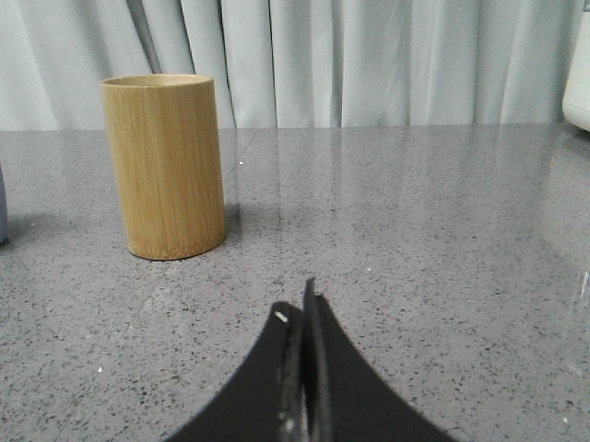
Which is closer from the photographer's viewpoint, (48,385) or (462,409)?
(462,409)

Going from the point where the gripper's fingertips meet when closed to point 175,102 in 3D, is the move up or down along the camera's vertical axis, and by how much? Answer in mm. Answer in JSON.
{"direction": "up", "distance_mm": 105}

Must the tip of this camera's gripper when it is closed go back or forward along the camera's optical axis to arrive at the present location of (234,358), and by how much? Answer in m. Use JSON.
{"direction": "forward", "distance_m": 0.129}

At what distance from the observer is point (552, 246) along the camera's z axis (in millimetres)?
349

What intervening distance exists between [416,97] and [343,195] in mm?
348

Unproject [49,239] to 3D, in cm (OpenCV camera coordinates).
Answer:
(-20.8, 2.5, 39.3)

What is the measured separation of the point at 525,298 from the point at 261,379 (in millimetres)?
260

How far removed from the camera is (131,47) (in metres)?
0.717

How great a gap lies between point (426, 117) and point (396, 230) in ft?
1.359

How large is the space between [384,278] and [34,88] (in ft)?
2.371

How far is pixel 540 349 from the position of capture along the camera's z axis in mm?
243

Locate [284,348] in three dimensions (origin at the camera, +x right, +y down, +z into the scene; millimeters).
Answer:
(-1, 27, 88)

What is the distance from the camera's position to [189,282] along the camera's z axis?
319 mm

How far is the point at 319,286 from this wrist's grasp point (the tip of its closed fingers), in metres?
0.194

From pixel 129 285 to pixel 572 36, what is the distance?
696 mm

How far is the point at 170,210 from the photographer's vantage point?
333mm

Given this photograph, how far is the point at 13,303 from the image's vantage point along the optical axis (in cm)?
30.3

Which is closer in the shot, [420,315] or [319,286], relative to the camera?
[420,315]

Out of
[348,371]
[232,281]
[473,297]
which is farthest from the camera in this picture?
[232,281]

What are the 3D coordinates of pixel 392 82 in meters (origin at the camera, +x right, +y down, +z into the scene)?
(0.160, -0.204, 0.727)

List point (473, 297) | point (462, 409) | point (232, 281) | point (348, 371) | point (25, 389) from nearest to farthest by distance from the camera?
1. point (348, 371)
2. point (462, 409)
3. point (25, 389)
4. point (473, 297)
5. point (232, 281)

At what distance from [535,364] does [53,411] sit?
0.238 m

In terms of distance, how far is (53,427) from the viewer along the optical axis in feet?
0.680

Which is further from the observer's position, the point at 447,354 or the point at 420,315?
the point at 420,315

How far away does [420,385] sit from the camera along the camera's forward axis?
223mm

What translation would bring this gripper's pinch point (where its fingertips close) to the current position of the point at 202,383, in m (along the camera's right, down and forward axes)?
(-0.048, 0.055, 0.113)

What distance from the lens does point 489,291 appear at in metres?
0.296
